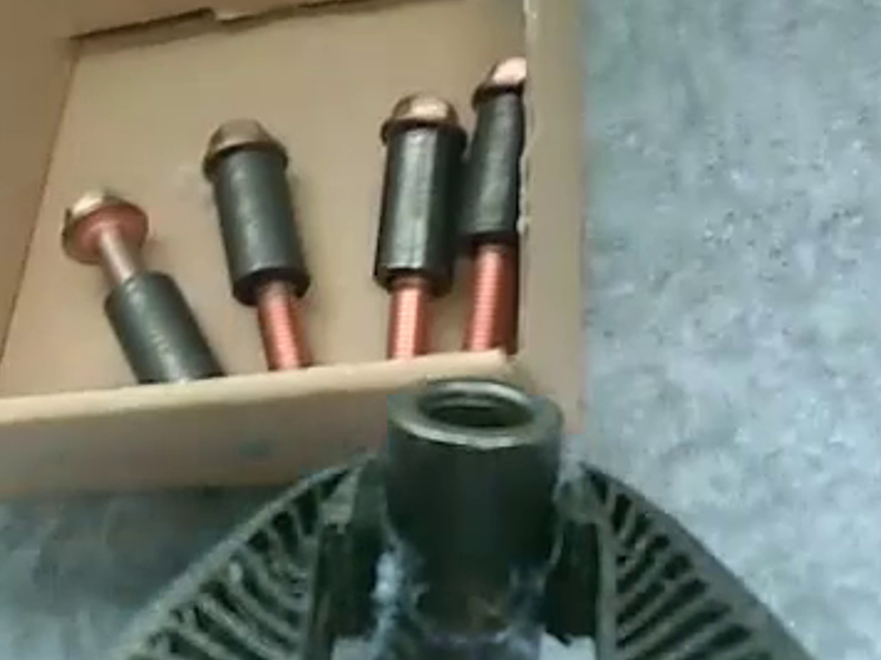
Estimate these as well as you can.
1. With the gripper opened to 2 inches, will the copper bolt seen at (105, 227) fit between the fingers?
1) No 2) Yes
2
